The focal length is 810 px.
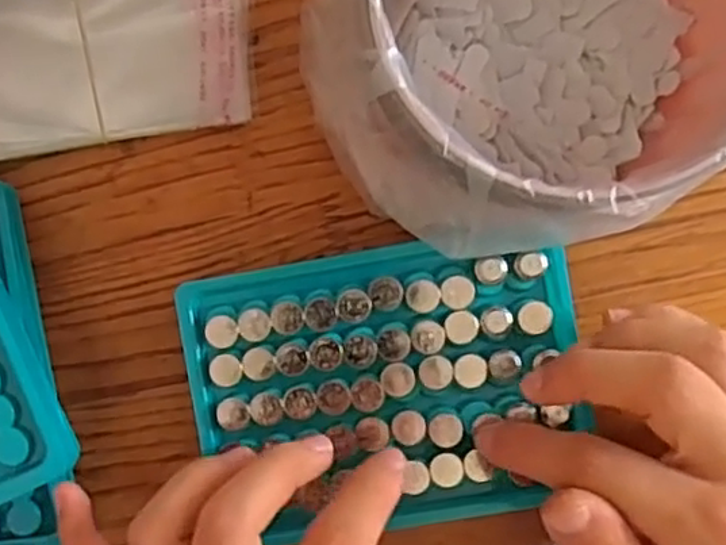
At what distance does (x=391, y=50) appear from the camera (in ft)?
0.709

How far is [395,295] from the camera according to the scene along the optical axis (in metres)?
0.279

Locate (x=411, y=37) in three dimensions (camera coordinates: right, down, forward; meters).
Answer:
(0.015, -0.079, 0.277)

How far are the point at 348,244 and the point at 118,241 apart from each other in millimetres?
84

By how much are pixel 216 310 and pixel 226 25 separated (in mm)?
103

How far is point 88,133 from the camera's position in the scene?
281 millimetres

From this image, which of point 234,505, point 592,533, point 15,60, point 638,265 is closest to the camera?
point 234,505

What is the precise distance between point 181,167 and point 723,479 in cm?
19.8

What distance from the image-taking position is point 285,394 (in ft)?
0.898

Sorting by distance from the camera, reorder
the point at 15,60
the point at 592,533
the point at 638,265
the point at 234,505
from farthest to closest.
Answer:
the point at 638,265 > the point at 15,60 > the point at 592,533 > the point at 234,505

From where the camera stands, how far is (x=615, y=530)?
0.237 meters

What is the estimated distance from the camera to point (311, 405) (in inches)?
10.81

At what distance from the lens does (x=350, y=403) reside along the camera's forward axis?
10.84 inches

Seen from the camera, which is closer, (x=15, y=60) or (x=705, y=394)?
(x=705, y=394)

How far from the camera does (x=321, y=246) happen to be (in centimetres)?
29.7

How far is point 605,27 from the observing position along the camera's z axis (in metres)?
0.281

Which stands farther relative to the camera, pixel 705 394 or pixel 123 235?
pixel 123 235

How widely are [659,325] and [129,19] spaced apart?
0.202 meters

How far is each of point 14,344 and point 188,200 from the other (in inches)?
3.26

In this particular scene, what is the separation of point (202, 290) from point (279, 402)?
47mm

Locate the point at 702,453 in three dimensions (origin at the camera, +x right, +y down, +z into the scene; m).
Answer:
(0.091, 0.050, 0.238)

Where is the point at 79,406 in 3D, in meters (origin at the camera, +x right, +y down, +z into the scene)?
(-0.105, 0.049, 0.286)

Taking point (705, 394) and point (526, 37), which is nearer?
point (705, 394)
